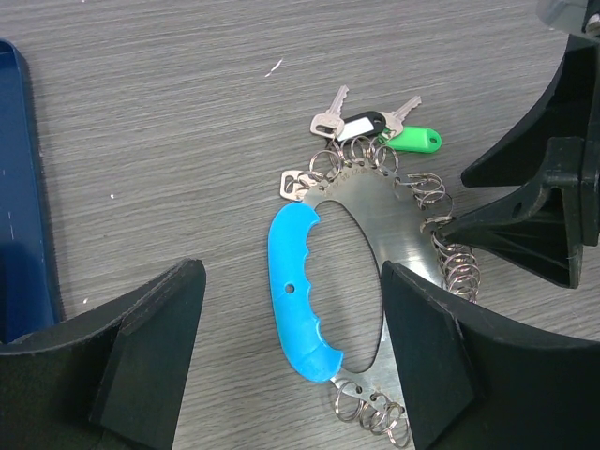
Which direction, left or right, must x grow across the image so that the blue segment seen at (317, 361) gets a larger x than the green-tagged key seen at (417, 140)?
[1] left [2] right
[1] left
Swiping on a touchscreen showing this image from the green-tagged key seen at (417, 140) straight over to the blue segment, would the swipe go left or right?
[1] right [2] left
[2] left
